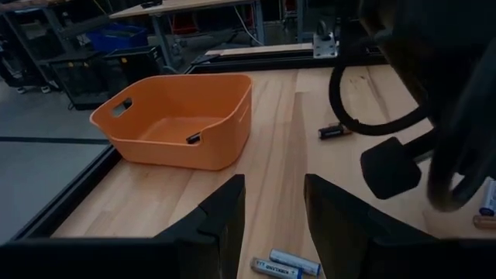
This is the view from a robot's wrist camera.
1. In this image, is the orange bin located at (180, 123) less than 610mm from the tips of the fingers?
Yes.
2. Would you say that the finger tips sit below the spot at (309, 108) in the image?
Yes.
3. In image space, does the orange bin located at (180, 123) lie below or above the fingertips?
Above.
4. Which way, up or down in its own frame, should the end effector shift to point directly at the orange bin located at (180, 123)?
Down.
